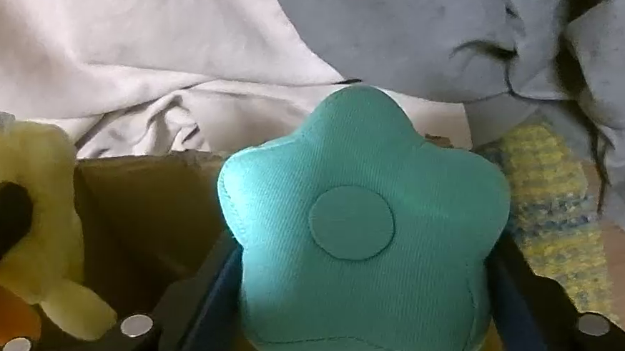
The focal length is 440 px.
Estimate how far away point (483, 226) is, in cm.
10.4
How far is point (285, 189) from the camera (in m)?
0.109
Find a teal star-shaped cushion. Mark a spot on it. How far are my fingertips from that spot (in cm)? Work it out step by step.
Where the fingertips would meet: pixel (366, 245), depth ~ 12.9 cm
Teal star-shaped cushion: pixel (366, 231), depth ~ 10.2 cm
Forward = object depth - fingertip depth = 10.2 - 12.9 = -2.7 cm
Right of the fingertips ~ 0.0 cm
Down from the fingertips ~ -1.1 cm
Distance = sqrt(forward**2 + right**2 + down**2) = sqrt((-2.7)**2 + 0.0**2 + (-1.1)**2) = 2.9 cm
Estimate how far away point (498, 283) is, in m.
0.095
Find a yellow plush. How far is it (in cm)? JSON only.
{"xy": [17, 153], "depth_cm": 11.4}
